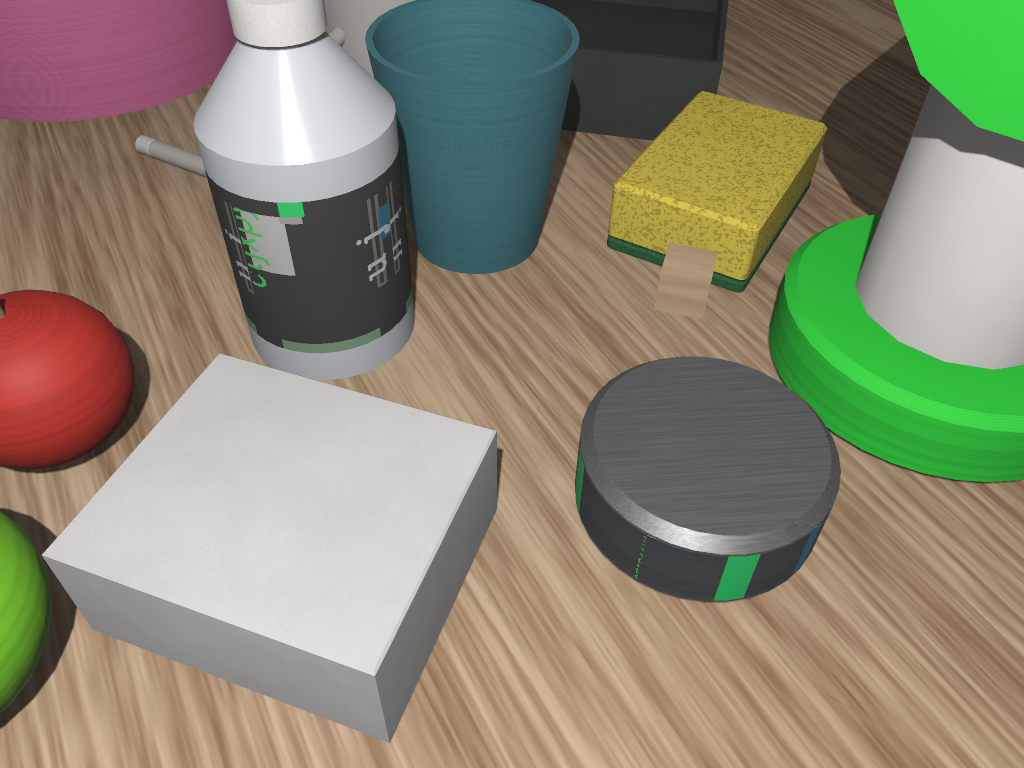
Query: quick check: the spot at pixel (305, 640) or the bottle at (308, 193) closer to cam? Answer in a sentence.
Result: The spot at pixel (305, 640) is the nearer one.
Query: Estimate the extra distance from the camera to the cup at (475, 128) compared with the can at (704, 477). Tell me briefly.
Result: Roughly 6.3 centimeters farther from the camera.
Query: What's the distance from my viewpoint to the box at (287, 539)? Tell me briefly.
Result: Around 23.9 centimeters.
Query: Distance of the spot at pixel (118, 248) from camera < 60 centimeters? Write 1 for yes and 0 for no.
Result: 1
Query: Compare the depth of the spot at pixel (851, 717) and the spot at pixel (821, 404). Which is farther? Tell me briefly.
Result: The spot at pixel (821, 404).
